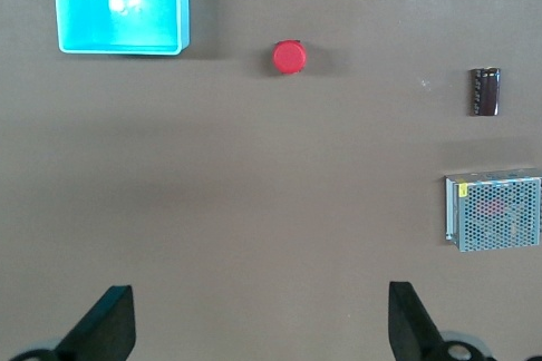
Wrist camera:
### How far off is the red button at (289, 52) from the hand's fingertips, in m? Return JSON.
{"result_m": 0.369}

